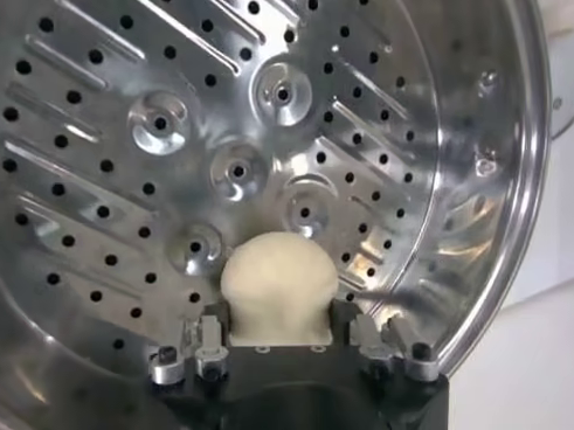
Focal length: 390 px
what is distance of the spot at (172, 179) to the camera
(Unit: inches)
approx. 8.3 inches
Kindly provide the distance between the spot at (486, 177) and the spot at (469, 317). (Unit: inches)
approx. 3.3 inches
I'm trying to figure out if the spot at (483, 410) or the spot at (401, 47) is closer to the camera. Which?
the spot at (401, 47)
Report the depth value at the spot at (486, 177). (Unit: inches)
approx. 9.3 inches
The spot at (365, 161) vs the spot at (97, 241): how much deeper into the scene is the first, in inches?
approx. 2.0 inches
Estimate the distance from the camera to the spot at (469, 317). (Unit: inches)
approx. 8.8 inches
